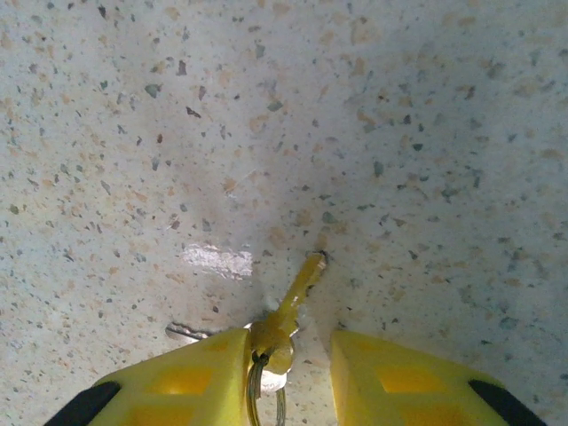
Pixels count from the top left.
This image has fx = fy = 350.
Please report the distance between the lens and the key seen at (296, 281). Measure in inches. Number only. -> 3.5
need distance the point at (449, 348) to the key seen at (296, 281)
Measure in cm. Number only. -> 3.9
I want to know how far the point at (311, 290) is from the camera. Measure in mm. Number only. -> 88
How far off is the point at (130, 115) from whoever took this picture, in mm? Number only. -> 88
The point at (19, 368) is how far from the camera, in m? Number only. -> 0.144
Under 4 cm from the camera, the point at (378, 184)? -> Nope
